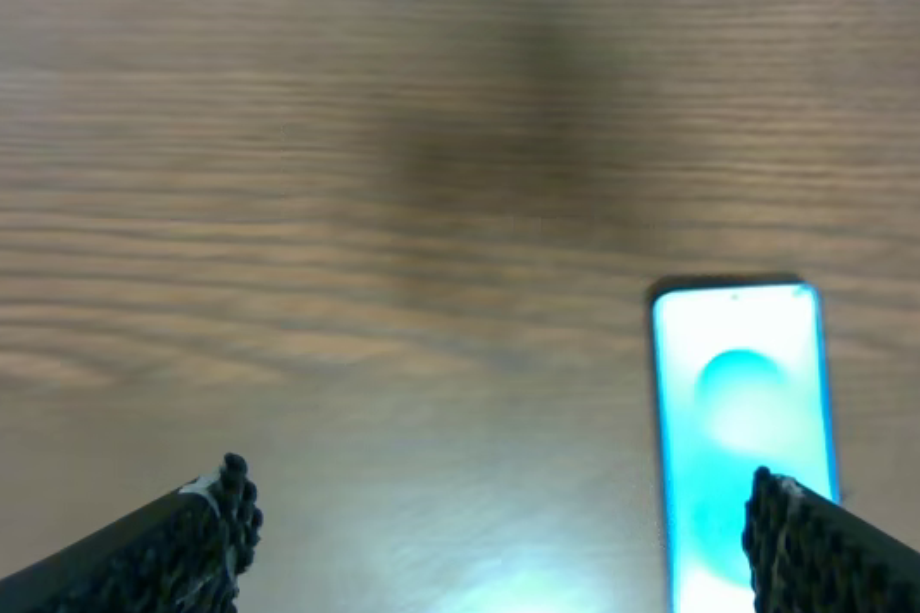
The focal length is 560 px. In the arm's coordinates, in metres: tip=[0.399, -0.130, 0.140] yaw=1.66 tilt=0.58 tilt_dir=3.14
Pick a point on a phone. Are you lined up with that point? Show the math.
Phone: pixel (736, 324)
Spot straight below the gripper: (480, 427)
Offset right in the image ~ 0.109 m
Offset up in the image ~ 0.045 m
Image right, in the arm's axes = (cos(yaw), sin(yaw)) = (cos(1.66), sin(1.66)) = (-0.089, 0.996)
Image up, in the arm's axes = (-sin(yaw), cos(yaw)) = (-0.996, -0.089)
Move = offset right * image right + offset up * image up = 0.109 * (-0.089, 0.996) + 0.045 * (-0.996, -0.089) = (-0.055, 0.105) m
New position = tip + move = (0.399, -0.130) + (-0.055, 0.105) = (0.344, -0.025) m
Distance to move = sqrt((-0.055)**2 + 0.105**2) = 0.119 m
Lined up (within 0.02 m)? 0.119 >= 0.02, so no
